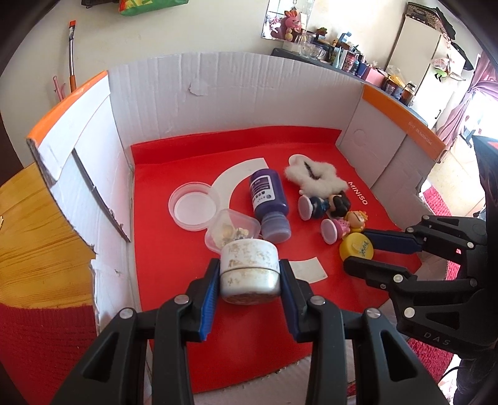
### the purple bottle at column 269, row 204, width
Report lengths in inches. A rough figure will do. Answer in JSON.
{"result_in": 1}

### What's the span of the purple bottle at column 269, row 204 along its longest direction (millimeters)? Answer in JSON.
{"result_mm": 60}

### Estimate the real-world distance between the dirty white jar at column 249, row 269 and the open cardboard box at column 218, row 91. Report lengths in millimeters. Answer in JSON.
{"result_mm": 150}

